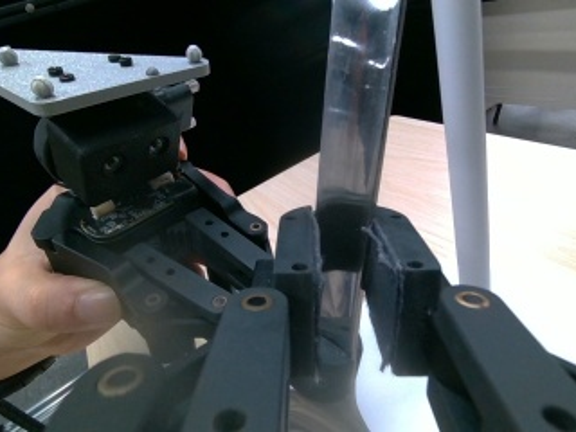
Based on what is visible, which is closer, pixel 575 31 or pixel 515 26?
pixel 575 31

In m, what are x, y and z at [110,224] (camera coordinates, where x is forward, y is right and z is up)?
(0.153, -0.068, -0.003)

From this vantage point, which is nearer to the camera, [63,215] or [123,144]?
[123,144]

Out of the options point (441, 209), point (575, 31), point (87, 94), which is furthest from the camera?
point (575, 31)

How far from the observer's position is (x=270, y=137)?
3.740 ft

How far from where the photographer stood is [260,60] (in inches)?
41.08

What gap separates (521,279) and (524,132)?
170.5cm

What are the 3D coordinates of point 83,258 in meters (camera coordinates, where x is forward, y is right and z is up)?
(0.146, -0.074, -0.015)

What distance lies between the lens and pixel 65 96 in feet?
0.388

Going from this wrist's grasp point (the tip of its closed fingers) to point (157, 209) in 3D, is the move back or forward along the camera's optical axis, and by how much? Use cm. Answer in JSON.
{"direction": "forward", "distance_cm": 5.0}

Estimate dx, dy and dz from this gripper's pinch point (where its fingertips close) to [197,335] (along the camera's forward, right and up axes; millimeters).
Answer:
(24, -45, -35)

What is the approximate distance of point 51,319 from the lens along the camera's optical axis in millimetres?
148

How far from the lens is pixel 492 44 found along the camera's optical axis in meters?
1.466

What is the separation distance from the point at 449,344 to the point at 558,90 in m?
1.678

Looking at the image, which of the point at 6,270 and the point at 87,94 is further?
the point at 6,270

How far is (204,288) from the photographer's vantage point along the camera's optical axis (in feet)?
0.456

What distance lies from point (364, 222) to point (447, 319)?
0.036m

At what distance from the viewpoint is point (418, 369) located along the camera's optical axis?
79 mm

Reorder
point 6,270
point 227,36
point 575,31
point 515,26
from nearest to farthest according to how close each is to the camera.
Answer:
point 6,270, point 227,36, point 575,31, point 515,26

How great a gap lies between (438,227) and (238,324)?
405mm

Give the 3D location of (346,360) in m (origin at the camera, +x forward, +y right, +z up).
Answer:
(0.117, 0.018, -0.044)

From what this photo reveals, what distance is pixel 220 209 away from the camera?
0.553 ft

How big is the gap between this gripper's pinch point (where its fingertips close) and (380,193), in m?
0.426

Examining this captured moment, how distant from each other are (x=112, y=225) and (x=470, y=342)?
0.135 meters

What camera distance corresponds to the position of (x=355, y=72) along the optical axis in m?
0.086

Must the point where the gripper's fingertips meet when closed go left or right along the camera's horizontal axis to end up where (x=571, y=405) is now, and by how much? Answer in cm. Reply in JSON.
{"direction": "right", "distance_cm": 2.0}

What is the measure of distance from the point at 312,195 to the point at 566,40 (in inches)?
49.43
